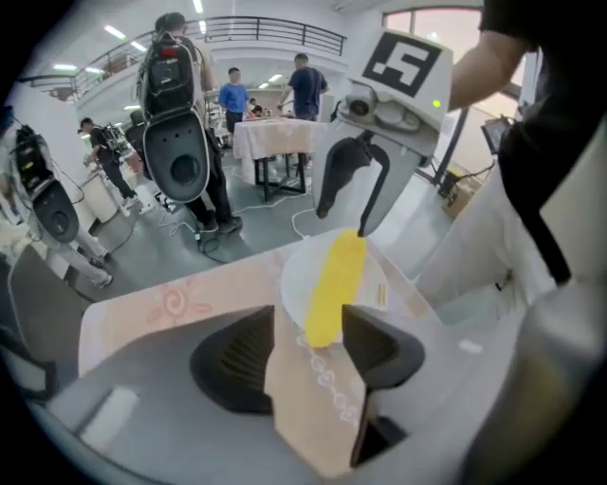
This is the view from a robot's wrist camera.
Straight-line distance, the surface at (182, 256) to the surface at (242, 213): 26.3 inches.
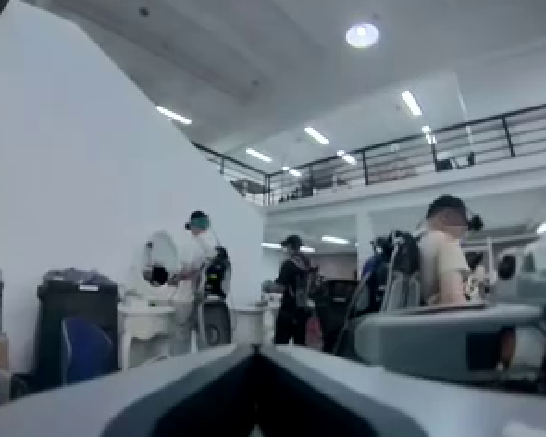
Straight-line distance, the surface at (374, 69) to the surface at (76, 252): 273.7 inches.
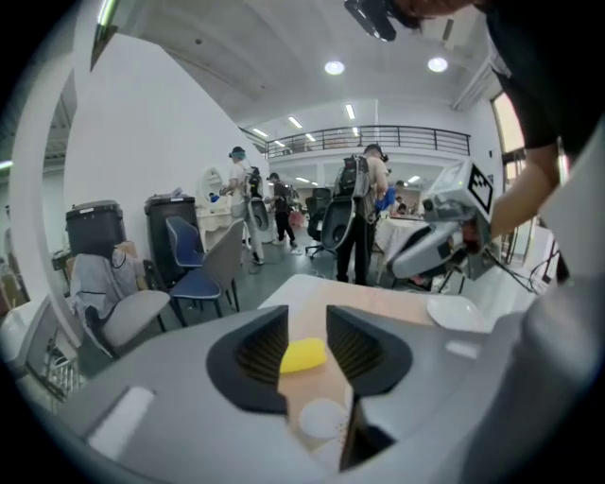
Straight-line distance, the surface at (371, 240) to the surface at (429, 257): 51.8 inches.
